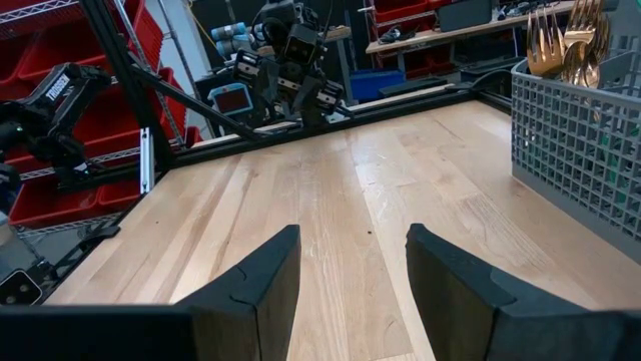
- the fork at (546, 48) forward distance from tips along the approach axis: 24 cm
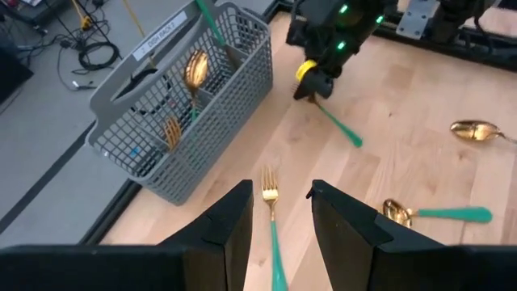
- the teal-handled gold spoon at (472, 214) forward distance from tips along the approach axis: 24 cm
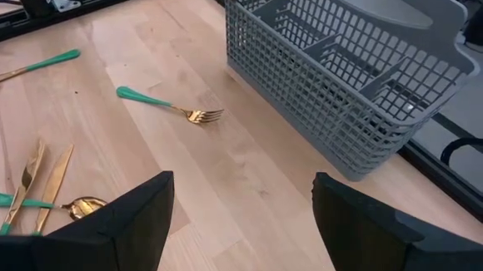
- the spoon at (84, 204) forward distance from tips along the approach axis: 20 cm
